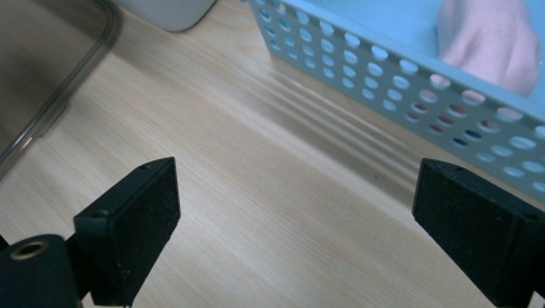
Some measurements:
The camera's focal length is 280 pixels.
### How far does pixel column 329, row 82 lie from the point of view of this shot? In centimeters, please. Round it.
roughly 20 centimeters

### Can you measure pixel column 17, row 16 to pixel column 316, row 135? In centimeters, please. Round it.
roughly 35 centimeters

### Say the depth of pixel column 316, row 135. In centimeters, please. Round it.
roughly 20 centimeters

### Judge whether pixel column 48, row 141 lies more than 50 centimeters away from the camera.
nope

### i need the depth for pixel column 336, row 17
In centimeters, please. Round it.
roughly 13 centimeters

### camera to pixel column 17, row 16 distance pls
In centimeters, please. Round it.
roughly 30 centimeters

